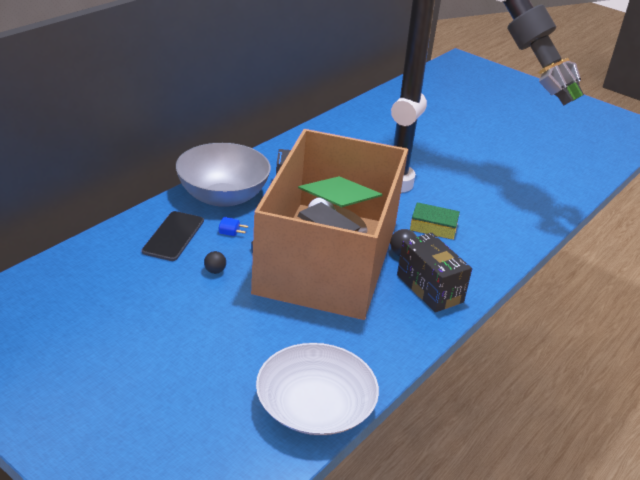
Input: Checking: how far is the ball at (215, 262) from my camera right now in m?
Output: 1.40 m
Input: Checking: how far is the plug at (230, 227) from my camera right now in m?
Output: 1.50 m
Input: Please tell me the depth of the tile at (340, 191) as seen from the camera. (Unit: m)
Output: 1.45 m
